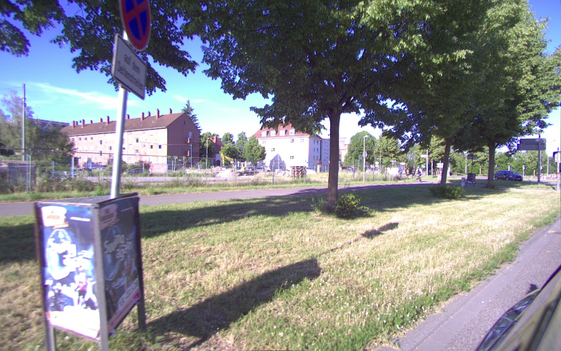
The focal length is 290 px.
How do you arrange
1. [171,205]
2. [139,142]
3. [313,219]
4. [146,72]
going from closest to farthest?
[146,72], [313,219], [171,205], [139,142]

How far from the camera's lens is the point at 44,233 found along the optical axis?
6305 millimetres

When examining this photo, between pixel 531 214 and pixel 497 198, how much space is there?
5.41 metres

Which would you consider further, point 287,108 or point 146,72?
point 287,108

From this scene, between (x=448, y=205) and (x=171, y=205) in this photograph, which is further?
(x=448, y=205)

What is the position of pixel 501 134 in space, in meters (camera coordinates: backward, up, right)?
(-20.76, 2.57, 16.12)

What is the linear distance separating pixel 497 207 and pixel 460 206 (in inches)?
47.1

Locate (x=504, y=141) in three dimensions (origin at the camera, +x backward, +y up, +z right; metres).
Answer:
(-21.71, 2.19, 17.01)

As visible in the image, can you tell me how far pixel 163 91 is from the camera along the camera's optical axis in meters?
2.69

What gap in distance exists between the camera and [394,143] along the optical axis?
7570cm

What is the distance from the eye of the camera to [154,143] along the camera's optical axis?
62.3 meters

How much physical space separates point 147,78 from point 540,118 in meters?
28.5

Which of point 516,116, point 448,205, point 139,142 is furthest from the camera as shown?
point 139,142

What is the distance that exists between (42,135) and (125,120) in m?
23.6

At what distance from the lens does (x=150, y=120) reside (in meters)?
66.9

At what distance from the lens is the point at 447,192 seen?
1555 centimetres

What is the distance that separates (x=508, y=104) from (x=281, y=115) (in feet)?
67.3

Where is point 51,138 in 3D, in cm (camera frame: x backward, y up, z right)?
(-5057, 568, -3932)

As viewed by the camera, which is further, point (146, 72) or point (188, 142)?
point (188, 142)

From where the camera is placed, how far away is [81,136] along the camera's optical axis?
77.2 m

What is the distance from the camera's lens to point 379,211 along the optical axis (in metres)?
10.1

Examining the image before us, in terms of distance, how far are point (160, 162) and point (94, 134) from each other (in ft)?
86.6

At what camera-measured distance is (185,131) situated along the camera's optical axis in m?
64.7
